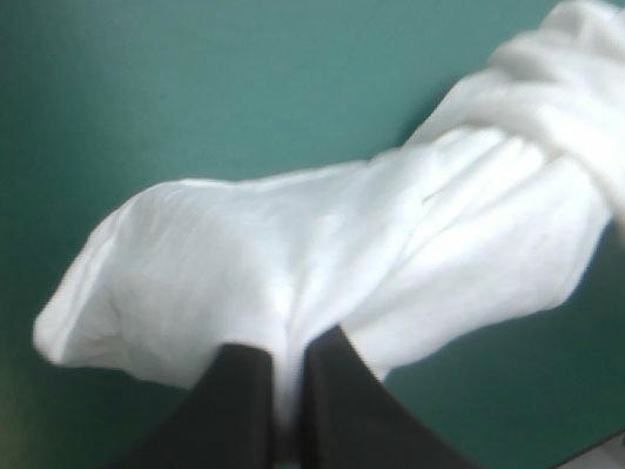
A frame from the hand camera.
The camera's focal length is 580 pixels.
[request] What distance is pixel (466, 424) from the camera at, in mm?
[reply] About 351 mm.
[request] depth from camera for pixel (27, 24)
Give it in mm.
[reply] I'd say 322 mm.
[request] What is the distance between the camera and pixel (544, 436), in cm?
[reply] I'd say 36.2 cm.
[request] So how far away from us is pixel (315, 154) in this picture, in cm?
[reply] Around 33.7 cm.
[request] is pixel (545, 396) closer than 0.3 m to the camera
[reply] no
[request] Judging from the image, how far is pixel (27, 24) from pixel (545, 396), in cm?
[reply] roughly 37.5 cm
